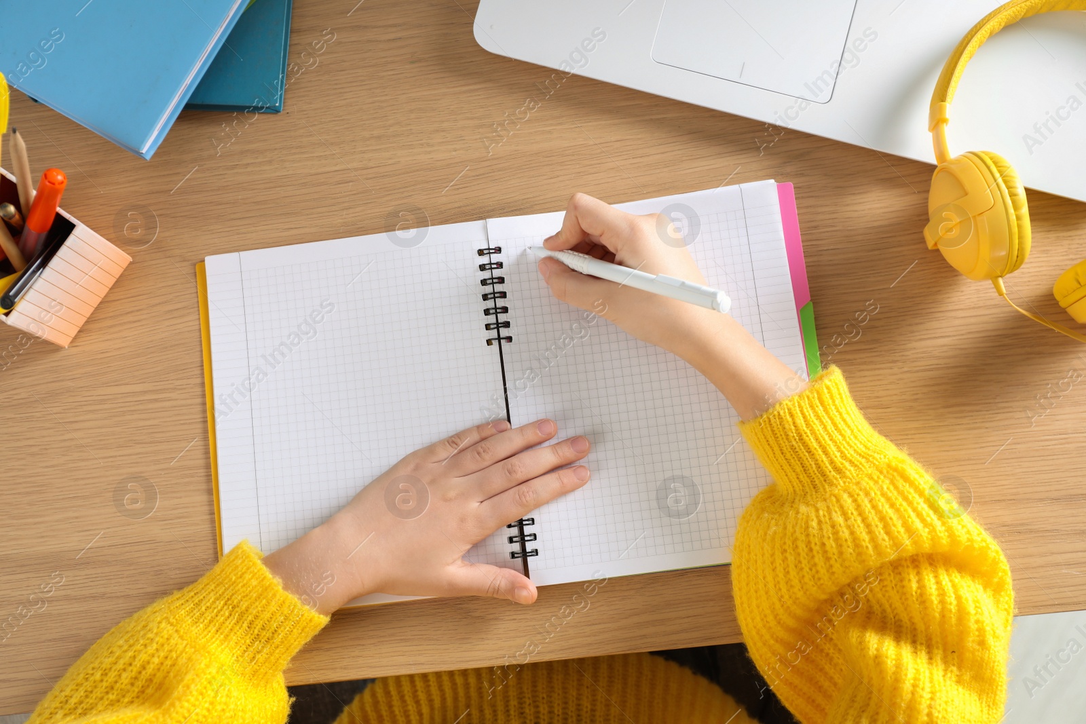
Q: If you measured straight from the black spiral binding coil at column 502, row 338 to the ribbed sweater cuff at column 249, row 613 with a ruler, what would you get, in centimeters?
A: 22.0 cm
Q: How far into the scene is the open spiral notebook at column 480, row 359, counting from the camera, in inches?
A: 19.4 in
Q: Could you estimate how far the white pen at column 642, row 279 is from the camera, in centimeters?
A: 43.5 cm
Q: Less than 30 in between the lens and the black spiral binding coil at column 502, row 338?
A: yes
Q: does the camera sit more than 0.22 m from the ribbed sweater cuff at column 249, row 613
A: yes
